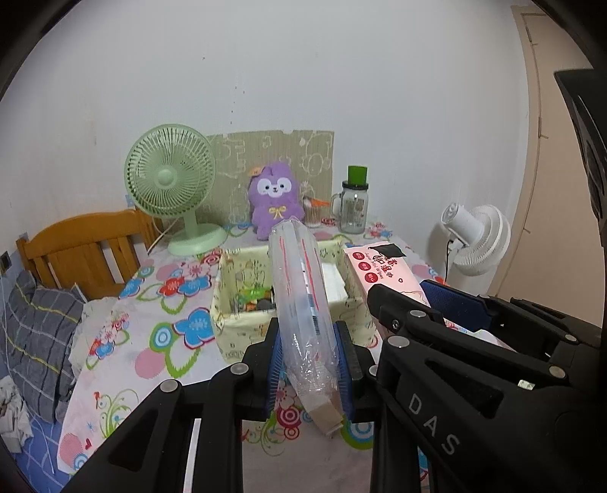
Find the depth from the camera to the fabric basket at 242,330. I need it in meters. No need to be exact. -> 0.23m.
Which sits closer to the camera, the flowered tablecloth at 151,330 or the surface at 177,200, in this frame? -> The flowered tablecloth at 151,330.
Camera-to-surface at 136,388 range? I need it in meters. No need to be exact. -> 0.22m.
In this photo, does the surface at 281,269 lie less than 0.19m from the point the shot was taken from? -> Yes.
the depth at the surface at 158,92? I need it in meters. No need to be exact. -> 0.44m.
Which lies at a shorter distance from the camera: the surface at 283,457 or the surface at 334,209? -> The surface at 283,457.
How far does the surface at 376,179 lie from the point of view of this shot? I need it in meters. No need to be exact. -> 0.72m.
